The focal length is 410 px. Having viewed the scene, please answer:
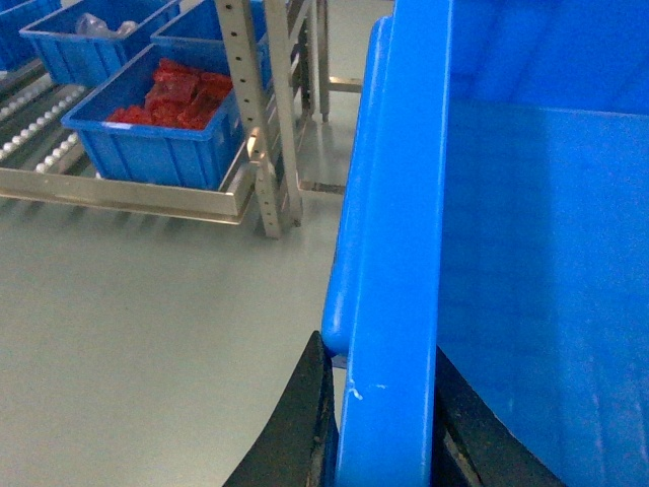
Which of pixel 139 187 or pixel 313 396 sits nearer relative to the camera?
pixel 313 396

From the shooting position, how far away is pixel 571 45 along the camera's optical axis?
0.24 metres

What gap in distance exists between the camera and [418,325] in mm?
70

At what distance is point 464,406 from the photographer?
0.07 m

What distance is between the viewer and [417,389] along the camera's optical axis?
0.07 meters

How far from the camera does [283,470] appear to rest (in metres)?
0.06

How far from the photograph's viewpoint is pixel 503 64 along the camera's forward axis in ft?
0.83

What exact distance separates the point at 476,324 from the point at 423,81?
17.4 cm

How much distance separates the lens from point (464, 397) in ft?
0.23

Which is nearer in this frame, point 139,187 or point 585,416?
point 585,416

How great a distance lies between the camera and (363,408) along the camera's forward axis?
66 mm

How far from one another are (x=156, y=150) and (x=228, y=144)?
169 mm

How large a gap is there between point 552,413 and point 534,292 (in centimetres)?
6.6

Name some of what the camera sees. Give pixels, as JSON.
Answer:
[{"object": "blue box", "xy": [162, 127]}]

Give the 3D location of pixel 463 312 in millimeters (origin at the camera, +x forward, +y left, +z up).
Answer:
(235, -75, -34)

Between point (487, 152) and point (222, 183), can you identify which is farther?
point (222, 183)

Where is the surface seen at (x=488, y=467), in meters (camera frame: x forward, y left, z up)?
(0.061, -0.023, -0.032)

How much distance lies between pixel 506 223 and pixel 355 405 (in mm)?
219
